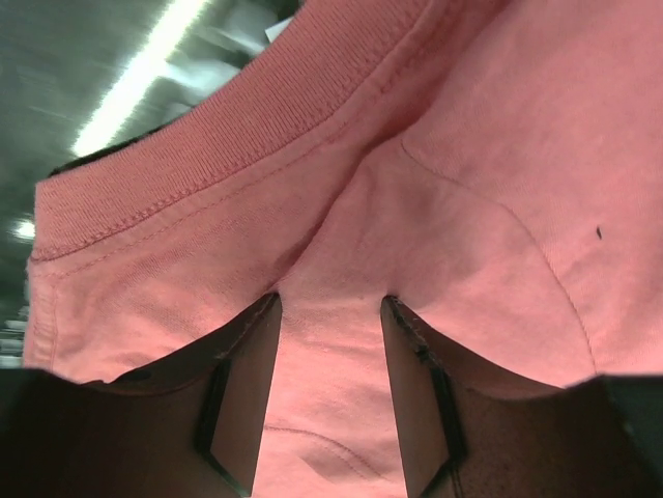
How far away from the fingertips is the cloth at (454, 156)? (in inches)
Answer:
2.7
